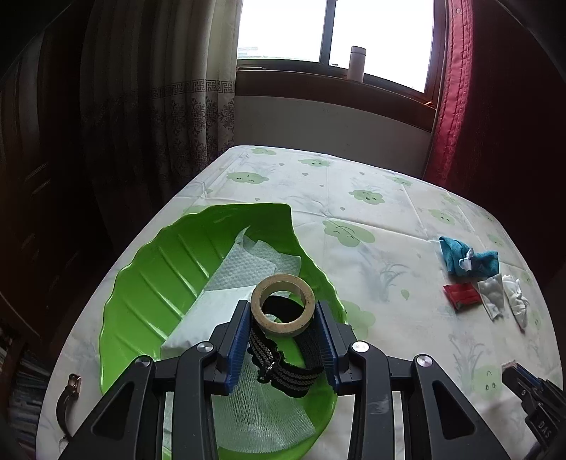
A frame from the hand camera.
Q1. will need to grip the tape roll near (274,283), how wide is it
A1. Approximately 3.6 cm.

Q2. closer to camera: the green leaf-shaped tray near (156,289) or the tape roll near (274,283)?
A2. The tape roll.

